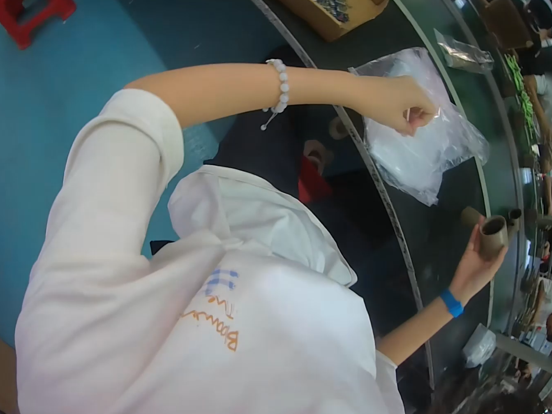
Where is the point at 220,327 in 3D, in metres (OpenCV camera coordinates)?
(-0.033, 0.077, 0.144)

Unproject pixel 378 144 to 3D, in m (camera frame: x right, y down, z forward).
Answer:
(0.162, -0.095, 0.363)

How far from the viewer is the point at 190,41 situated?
0.976 m

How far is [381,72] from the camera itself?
33.8 centimetres

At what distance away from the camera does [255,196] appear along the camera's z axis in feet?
1.326

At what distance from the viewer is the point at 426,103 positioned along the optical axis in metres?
0.258

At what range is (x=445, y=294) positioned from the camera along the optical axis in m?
0.351

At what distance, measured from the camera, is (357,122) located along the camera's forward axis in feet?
1.161

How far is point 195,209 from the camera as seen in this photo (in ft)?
1.257

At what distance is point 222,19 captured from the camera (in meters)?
0.976

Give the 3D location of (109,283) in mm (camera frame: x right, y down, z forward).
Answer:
(-79, 38, 98)

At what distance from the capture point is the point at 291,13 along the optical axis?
31.3 cm
